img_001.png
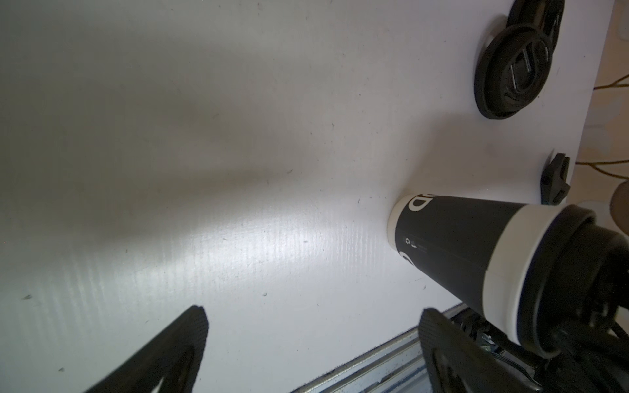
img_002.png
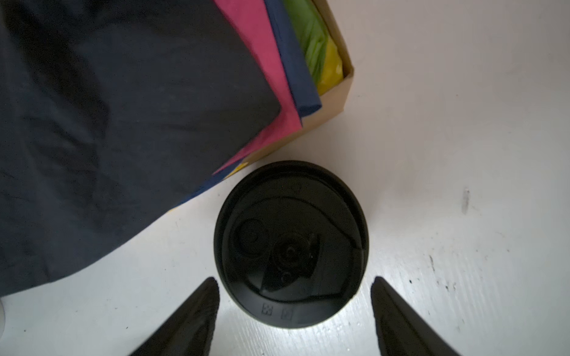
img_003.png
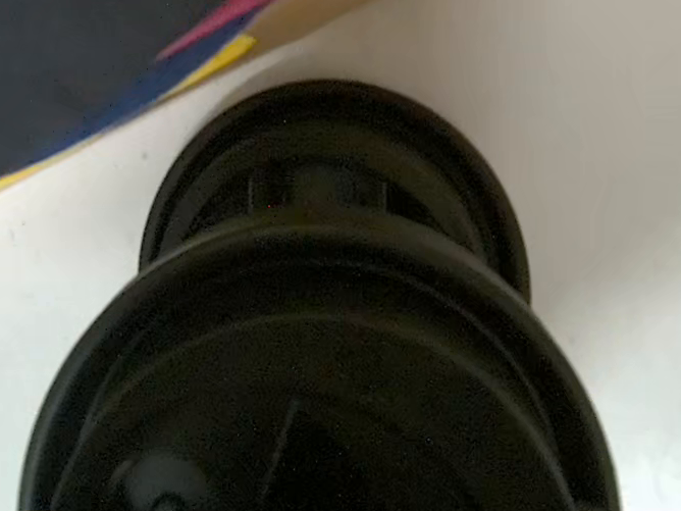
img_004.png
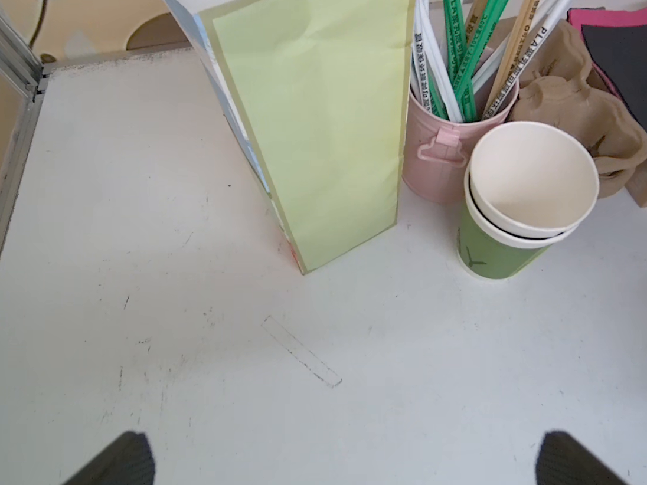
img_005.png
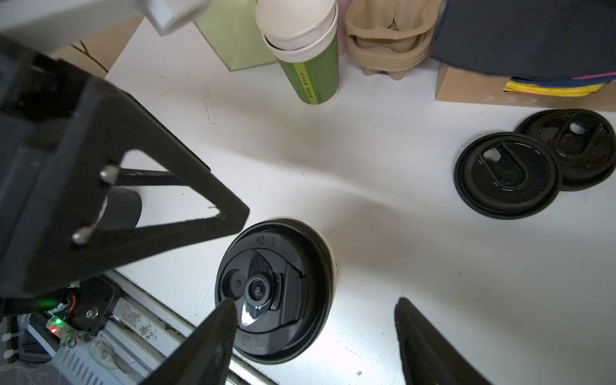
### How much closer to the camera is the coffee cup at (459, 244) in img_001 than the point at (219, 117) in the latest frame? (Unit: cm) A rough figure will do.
22 centimeters

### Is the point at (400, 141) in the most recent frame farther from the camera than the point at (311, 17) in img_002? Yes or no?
Yes

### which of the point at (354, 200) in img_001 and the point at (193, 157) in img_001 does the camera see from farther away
The point at (354, 200) in img_001

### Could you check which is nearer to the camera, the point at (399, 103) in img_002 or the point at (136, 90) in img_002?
The point at (136, 90) in img_002

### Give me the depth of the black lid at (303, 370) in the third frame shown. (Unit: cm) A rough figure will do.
9 centimeters

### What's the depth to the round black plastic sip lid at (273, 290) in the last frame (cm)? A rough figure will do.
14 centimeters

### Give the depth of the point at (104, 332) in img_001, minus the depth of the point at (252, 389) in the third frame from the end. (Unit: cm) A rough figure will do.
4 centimeters

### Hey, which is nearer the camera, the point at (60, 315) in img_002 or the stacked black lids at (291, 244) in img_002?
The stacked black lids at (291, 244) in img_002

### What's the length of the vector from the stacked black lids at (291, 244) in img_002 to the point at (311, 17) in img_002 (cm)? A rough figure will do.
10 centimeters

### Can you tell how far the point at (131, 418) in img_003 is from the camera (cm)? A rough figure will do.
9 centimeters

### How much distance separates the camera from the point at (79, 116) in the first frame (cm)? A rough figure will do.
11 centimeters

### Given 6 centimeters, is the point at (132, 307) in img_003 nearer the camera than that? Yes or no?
No

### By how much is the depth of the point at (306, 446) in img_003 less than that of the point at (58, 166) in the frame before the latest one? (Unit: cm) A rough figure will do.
41 centimeters

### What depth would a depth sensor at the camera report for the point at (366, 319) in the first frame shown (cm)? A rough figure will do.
23 centimeters

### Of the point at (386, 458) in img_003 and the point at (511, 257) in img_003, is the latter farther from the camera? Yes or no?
Yes

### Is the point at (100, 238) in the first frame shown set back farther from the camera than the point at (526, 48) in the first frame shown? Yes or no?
No

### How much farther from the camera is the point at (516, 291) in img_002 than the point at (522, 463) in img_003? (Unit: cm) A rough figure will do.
4 centimeters

